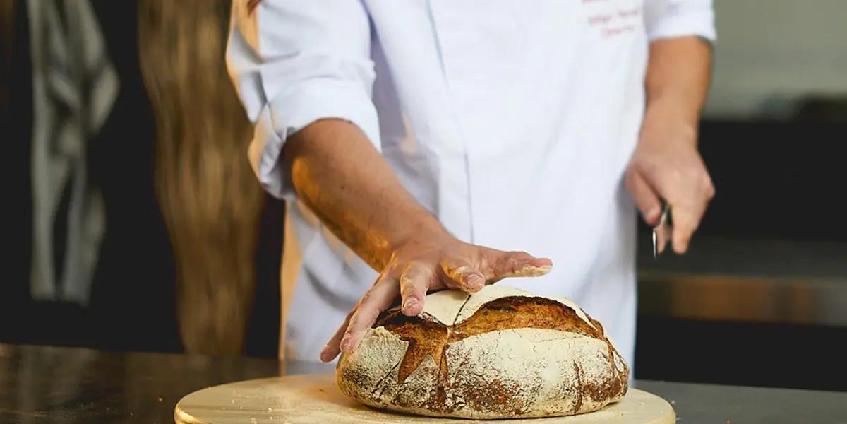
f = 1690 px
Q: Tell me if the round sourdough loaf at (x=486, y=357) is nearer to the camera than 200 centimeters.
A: Yes
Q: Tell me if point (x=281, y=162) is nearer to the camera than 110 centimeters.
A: No
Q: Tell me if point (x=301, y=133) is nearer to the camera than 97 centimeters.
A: No
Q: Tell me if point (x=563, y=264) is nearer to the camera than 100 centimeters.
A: No
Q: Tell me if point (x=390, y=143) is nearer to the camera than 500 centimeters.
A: Yes
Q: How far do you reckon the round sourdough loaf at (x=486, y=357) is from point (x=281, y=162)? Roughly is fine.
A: Close to 52 centimeters.
